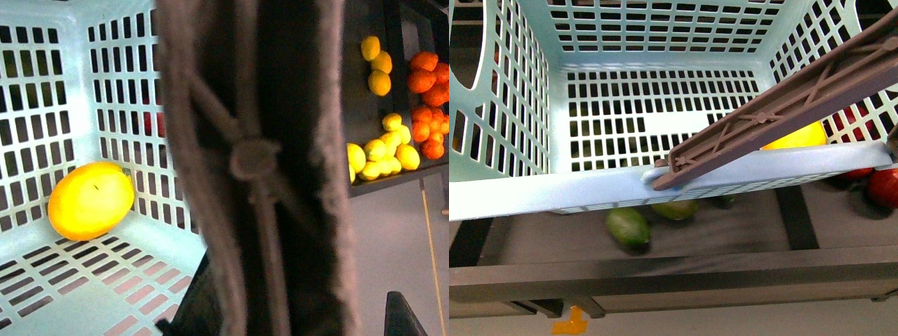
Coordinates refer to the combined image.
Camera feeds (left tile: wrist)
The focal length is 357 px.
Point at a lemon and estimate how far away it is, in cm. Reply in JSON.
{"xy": [89, 200], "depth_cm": 30.6}
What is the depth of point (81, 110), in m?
0.330
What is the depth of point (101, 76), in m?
0.319
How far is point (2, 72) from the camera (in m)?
0.282
